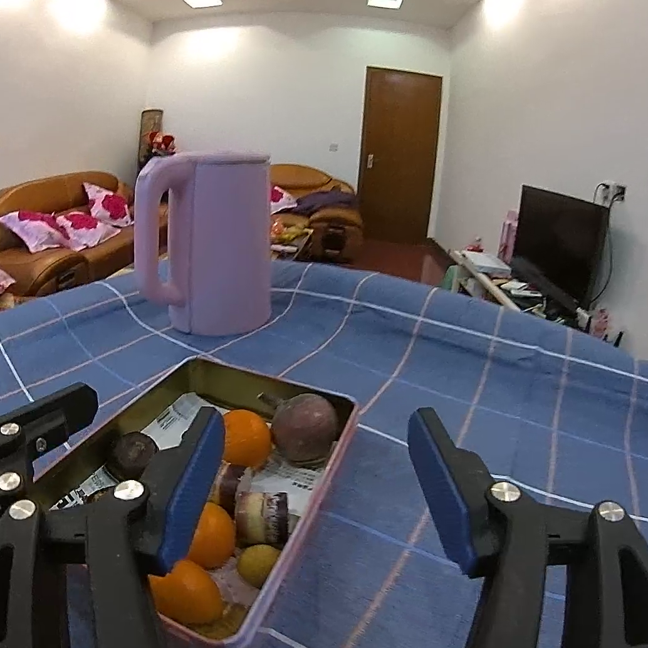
Scanning the photo from top to bottom, which of the pink kettle or the dark purple round fruit located at (304, 424) would you reach first?
=> the pink kettle
In a smallest-to-largest lineup, would putting the pink kettle before the dark purple round fruit located at (304, 424) be a mistake?
=> yes
With only the camera's flash lighting them and equally reflective surfaces, which should I tell someone will look dimmer, the dark purple round fruit located at (304, 424) or the pink kettle?
=> the pink kettle
If claim one is that the dark purple round fruit located at (304, 424) is narrower than the pink kettle and claim two is that the dark purple round fruit located at (304, 424) is wider than the pink kettle, which is mistaken, claim two or claim one?
=> claim two
